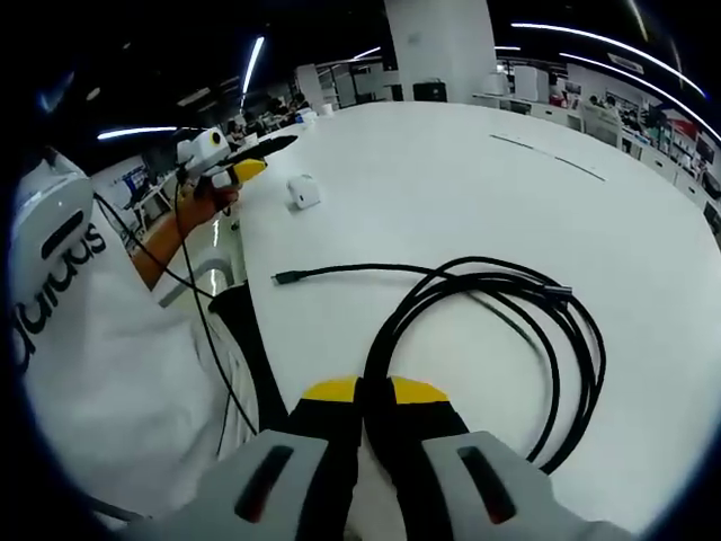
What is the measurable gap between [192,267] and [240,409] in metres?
0.37

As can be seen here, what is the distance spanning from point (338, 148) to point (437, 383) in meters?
0.58

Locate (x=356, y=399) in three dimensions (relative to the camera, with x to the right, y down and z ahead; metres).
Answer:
(-0.007, 0.052, 0.090)

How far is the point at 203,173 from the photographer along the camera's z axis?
312mm

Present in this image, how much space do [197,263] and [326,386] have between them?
51.1 cm

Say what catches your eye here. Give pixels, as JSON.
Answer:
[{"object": "black Type-C cable", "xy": [497, 299]}]

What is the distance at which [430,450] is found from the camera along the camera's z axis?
5.6cm

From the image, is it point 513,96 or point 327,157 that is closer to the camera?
point 327,157

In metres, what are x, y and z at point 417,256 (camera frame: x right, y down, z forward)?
(0.038, -0.017, 0.205)

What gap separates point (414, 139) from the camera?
0.49 meters

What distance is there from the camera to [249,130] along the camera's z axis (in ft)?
12.70

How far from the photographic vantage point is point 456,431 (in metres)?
0.07

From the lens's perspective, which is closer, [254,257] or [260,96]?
[254,257]

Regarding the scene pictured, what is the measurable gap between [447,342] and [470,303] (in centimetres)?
3.5

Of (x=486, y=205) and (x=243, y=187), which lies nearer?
(x=486, y=205)

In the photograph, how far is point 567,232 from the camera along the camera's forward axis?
0.19m

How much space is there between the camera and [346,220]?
0.27 meters

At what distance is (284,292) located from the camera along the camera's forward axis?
203mm
